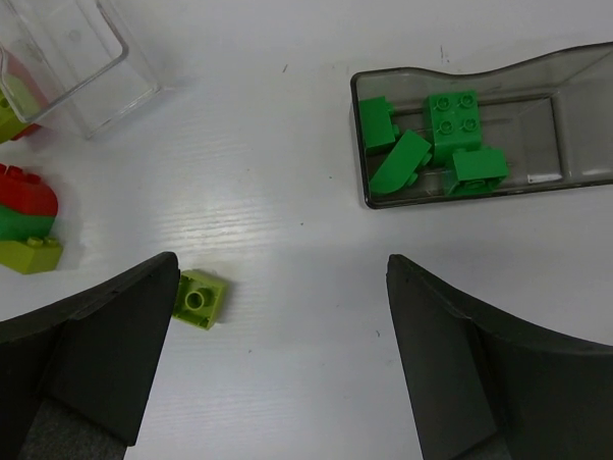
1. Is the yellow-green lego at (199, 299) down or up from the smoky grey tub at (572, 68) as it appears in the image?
down
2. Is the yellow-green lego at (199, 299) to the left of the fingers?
yep
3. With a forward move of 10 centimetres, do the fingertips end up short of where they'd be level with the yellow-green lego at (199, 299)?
nope
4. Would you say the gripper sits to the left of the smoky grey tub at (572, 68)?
yep
